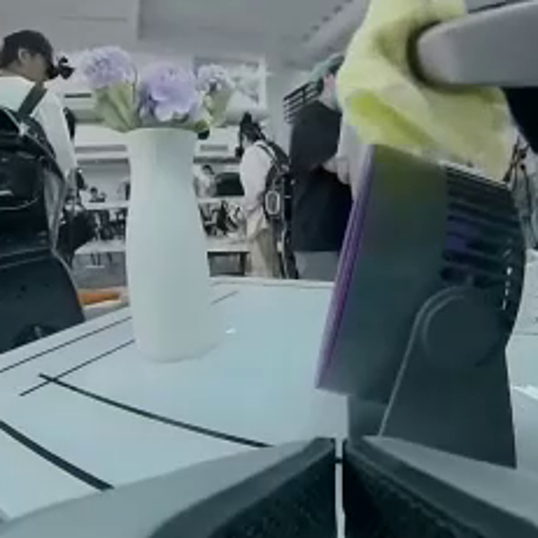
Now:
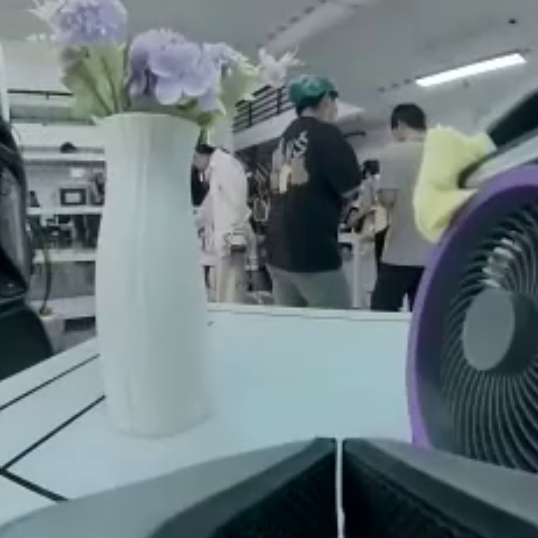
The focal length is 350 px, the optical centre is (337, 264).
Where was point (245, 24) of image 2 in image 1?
[288, 19]
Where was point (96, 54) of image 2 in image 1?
[114, 88]
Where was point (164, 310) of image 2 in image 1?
[172, 269]
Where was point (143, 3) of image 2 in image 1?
[187, 7]
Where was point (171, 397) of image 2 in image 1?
[178, 333]
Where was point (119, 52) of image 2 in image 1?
[130, 84]
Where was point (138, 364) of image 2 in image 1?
[155, 308]
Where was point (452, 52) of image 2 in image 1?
hidden
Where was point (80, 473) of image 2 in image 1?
[108, 383]
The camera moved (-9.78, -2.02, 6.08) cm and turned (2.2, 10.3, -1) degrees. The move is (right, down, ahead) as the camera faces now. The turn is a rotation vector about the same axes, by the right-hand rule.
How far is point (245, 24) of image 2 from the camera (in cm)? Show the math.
In image 1: (288, 19)
Lens distortion: too large to triangulate
Estimated depth ≈ 305.7 cm
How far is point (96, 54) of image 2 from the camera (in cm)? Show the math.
In image 1: (114, 88)
Lens distortion: too large to triangulate
Estimated depth ≈ 18.5 cm
